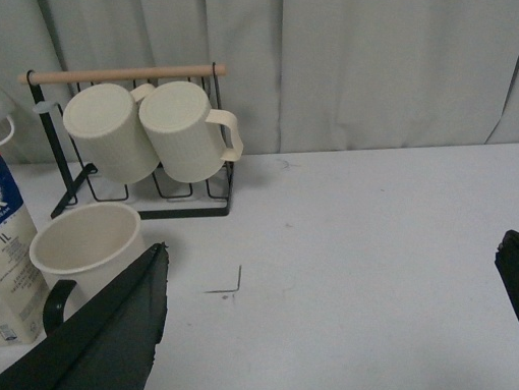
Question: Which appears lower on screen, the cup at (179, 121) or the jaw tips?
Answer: the jaw tips

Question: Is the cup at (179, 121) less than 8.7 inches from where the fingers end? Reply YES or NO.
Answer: NO

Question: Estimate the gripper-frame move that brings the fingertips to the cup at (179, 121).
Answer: left 4.6 inches, then down 4.3 inches, then forward 11.9 inches

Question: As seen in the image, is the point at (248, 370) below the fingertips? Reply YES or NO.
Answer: YES

